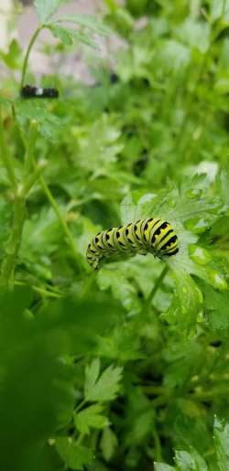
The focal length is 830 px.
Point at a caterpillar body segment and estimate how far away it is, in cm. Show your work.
Position in the image: (133, 240)
Edges: (87, 250), (175, 233)
Apparent size = √((175 - 87)² + (250 - 233)²) = 90 px
Real size ≈ 3.6 cm
Depth = focal length × real size / apparent size = 830 × 3.6 / 90 = 33.2 cm
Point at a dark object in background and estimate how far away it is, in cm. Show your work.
Position in the image: (38, 92)
Edges: (21, 90), (58, 93)
Apparent size = √((58 - 21)² + (93 - 90)²) = 37 px
Real size ≈ 1.8 cm
Depth = focal length × real size / apparent size = 830 × 1.8 / 37 = 40.4 cm
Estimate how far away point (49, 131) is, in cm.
36.5
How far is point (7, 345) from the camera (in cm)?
23.4
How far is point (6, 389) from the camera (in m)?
0.23
